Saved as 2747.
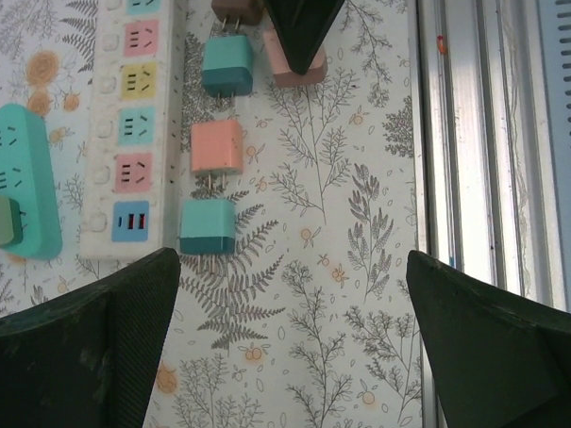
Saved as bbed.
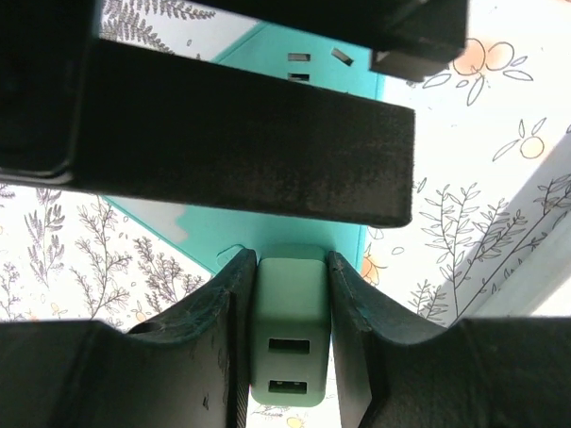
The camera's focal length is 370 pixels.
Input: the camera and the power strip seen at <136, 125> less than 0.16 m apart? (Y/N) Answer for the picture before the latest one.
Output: N
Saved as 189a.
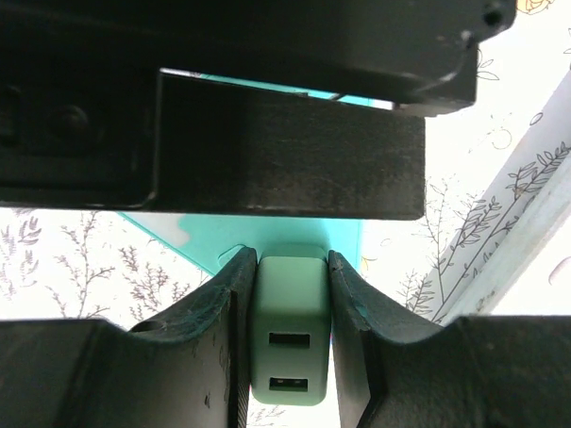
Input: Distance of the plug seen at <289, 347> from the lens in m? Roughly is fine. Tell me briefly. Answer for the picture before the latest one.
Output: Approximately 0.12 m.
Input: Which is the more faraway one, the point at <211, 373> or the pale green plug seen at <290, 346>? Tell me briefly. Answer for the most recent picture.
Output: The pale green plug seen at <290, 346>, it's more distant.
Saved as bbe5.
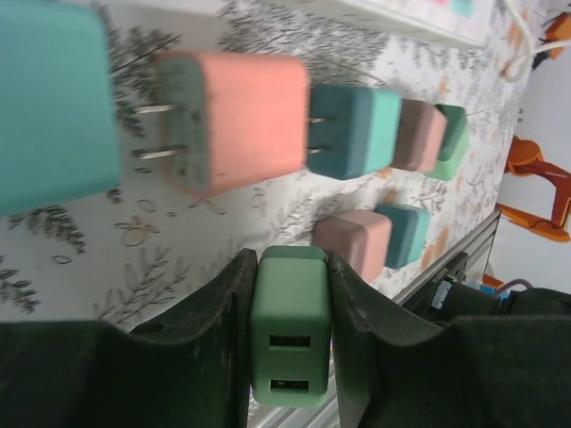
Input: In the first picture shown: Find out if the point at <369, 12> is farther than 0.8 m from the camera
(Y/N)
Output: N
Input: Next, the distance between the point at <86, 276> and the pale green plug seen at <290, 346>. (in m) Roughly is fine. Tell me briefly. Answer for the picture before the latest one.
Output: Close to 0.19 m.
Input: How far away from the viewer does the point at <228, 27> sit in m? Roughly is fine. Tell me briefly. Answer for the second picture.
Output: Roughly 0.16 m.
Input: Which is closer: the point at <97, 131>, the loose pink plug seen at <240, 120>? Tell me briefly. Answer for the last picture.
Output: That's the point at <97, 131>.
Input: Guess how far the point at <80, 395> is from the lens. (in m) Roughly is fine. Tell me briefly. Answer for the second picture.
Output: Somewhere near 0.04 m.
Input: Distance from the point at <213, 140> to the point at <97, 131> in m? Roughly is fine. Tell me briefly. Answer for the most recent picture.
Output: About 0.03 m.
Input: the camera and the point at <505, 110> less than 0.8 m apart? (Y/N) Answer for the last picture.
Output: Y
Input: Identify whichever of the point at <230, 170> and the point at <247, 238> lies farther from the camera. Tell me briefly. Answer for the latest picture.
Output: Looks like the point at <247, 238>.
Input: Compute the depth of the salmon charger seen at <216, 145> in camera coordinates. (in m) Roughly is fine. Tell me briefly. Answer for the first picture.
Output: Depth: 0.31 m.
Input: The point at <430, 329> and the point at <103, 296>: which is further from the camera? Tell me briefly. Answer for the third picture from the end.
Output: The farther one is the point at <103, 296>.
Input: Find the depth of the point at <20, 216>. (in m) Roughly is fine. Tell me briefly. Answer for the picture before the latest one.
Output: The depth is 0.24 m.
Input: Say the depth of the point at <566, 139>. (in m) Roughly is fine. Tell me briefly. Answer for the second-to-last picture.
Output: It's about 0.15 m away.
